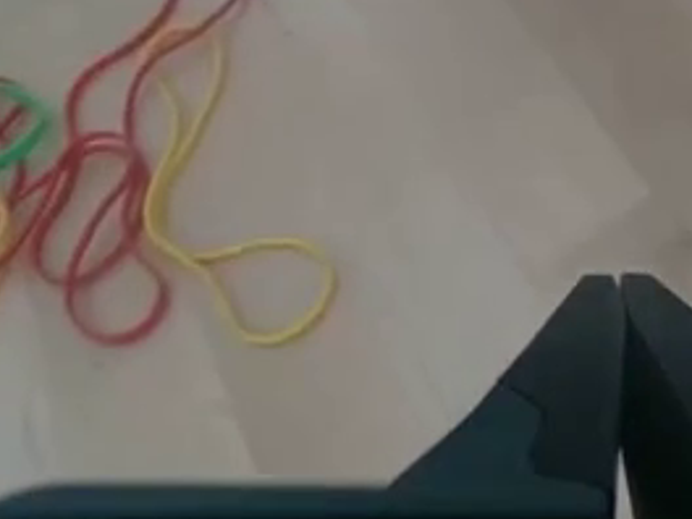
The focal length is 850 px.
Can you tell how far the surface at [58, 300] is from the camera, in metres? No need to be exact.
Around 0.30 metres.
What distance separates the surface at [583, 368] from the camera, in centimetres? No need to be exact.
The depth is 8 centimetres.
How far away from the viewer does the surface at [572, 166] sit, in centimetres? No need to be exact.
26 centimetres.
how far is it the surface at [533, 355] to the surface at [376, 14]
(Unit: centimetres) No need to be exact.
Best guess: 25 centimetres.
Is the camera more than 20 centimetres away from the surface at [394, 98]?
yes
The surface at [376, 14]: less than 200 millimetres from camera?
no
